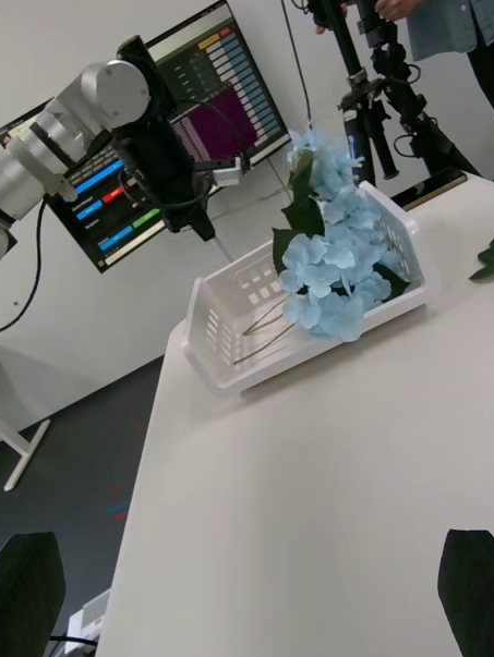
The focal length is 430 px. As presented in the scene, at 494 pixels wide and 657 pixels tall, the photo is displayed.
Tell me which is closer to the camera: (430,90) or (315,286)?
(315,286)

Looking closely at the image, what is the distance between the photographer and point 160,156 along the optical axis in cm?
58.0

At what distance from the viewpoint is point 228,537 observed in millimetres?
470

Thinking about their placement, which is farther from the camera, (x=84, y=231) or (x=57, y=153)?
(x=84, y=231)

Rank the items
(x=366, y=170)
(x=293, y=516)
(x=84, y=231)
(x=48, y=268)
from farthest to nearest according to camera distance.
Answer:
(x=48, y=268), (x=84, y=231), (x=366, y=170), (x=293, y=516)

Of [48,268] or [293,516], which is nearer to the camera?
[293,516]

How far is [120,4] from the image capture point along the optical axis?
1.903 m

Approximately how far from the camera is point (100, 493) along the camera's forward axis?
6.785ft

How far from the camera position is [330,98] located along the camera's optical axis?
7.035 feet

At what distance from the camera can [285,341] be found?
27.97 inches

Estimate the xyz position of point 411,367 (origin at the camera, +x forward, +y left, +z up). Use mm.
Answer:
(519, -199, -48)

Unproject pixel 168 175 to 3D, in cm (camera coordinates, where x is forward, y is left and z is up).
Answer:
(59.6, 10.9, 21.2)

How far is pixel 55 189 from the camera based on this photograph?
1.842 ft

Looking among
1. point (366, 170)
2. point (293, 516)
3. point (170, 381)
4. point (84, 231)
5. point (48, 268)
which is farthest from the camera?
point (48, 268)

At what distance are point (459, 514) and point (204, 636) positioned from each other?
0.259 metres

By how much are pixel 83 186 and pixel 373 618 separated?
1791 millimetres

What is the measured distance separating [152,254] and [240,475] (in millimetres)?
2139

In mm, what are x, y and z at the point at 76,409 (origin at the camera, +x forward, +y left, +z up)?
(3024, 1212, -576)

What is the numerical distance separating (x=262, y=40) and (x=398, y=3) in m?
1.383

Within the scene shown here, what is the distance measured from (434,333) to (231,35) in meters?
1.876

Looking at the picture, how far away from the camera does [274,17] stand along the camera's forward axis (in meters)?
1.967

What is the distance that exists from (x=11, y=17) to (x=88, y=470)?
7.220ft

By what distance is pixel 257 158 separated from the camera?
6.731ft
